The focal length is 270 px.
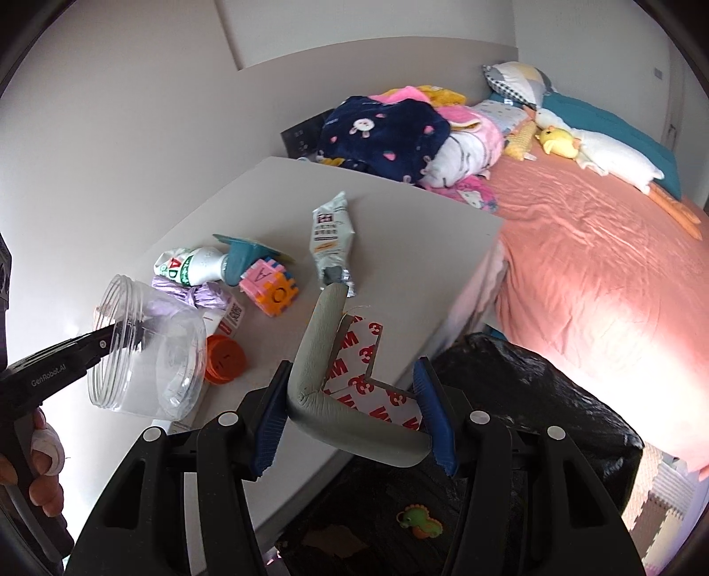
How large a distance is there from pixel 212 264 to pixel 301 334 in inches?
5.58

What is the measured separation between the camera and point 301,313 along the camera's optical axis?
258mm

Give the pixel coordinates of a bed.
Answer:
(598, 275)

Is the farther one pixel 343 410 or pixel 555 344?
pixel 555 344

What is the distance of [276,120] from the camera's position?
0.487 meters

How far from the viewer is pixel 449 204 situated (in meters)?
0.313

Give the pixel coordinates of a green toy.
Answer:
(421, 525)

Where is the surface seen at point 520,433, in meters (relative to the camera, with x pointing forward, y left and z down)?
(0.070, -0.055, 0.045)

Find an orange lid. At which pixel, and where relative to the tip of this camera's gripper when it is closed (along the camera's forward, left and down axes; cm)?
(226,359), offset (7.7, 10.8, 1.5)

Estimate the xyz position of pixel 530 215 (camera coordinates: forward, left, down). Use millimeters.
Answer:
(655, -520, -246)

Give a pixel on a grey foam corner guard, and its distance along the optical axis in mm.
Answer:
(315, 355), 104 mm

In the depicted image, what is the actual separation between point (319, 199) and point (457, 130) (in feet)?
1.717

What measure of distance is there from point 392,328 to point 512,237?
0.579 meters

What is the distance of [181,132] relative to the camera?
352 mm

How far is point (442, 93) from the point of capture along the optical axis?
633 millimetres

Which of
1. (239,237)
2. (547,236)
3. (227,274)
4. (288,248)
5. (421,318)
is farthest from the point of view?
(547,236)

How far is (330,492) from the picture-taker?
22.9 centimetres

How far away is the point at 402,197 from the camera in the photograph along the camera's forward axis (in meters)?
0.336

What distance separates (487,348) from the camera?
11.76 inches

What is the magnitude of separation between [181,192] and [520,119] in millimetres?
1422

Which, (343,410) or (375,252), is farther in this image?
(375,252)

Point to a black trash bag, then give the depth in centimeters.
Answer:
[510,399], 30.8 centimeters
